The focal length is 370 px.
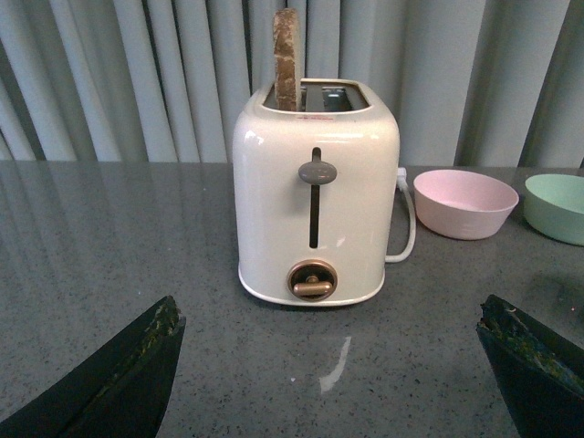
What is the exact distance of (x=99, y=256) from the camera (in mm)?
386

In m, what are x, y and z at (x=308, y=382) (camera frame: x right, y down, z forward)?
(0.012, 0.110, 0.251)

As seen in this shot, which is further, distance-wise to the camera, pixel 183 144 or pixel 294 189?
pixel 183 144

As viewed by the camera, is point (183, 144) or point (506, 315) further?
point (183, 144)

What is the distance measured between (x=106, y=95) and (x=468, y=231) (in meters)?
0.582

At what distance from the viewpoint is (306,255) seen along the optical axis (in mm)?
273

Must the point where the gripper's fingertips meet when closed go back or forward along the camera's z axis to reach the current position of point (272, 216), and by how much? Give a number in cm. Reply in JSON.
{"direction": "forward", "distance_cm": 15.9}

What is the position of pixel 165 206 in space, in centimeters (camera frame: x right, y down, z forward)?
(-17.0, -2.4, 48.9)

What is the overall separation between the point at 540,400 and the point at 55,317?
34.6 centimetres

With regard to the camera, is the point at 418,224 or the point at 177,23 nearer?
the point at 418,224

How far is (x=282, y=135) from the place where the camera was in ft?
0.782

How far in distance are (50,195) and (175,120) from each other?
8.57 inches

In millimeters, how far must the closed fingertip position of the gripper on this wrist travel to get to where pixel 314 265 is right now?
172

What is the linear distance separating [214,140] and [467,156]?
0.445m

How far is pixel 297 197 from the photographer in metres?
0.249

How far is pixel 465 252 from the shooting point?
1.290 feet

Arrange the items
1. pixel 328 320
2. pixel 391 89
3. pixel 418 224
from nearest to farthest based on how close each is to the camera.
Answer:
pixel 328 320
pixel 418 224
pixel 391 89

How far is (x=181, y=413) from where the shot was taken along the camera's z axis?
0.231m

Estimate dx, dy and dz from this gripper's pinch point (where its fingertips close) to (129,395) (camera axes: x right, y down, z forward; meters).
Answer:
(-0.042, 0.013, -0.028)

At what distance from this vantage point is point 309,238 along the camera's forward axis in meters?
0.264

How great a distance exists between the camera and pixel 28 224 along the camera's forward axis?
449 mm

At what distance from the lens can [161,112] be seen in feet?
1.949

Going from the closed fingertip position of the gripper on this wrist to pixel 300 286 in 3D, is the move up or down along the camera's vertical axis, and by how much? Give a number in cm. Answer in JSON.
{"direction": "down", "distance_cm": 2.5}

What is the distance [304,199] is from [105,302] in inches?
8.25

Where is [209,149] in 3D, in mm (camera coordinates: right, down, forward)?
(-141, -129, 625)

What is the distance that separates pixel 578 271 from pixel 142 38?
0.622m

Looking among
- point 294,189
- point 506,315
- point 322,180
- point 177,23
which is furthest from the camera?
point 177,23
